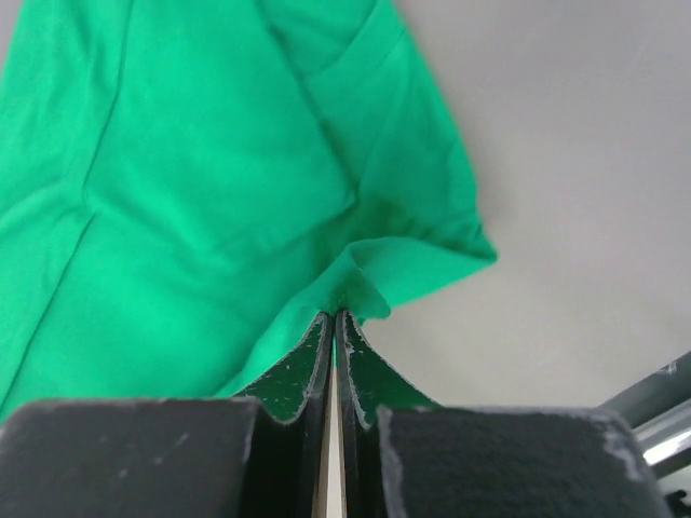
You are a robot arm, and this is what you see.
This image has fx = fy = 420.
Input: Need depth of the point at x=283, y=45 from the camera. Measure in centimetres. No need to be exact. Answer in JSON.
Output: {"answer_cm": 23}
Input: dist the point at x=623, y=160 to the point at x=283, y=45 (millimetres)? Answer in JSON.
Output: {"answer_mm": 185}
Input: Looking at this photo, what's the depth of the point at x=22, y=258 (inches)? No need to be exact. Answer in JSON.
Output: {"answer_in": 13}
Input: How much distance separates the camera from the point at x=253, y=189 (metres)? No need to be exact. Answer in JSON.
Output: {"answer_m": 0.26}
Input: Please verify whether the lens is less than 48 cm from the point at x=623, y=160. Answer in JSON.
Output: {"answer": true}
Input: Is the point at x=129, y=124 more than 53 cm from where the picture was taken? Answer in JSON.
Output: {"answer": false}
